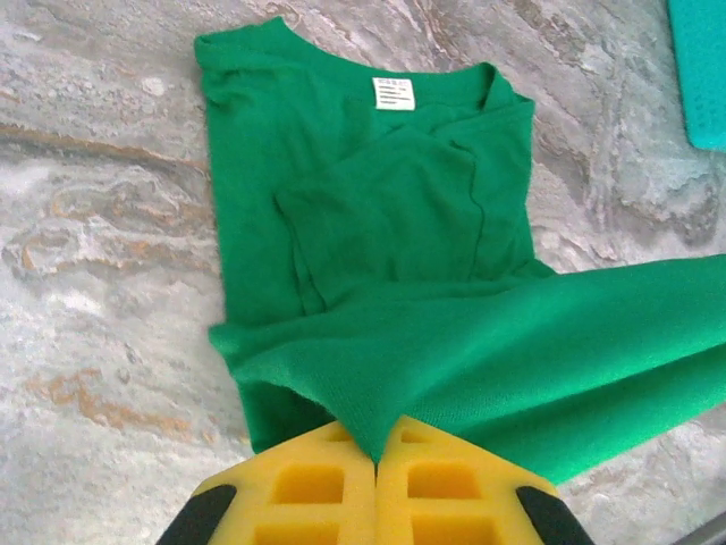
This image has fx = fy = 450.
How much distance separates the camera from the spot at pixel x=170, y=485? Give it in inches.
8.4
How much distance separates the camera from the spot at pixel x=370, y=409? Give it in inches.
3.2
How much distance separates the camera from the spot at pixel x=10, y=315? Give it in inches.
7.4
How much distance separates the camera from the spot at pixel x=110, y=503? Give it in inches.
7.9
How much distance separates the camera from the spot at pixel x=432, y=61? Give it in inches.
12.8
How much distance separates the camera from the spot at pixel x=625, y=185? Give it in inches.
17.1
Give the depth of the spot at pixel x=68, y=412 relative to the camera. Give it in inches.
7.7
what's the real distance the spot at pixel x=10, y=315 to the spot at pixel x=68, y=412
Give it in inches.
1.9
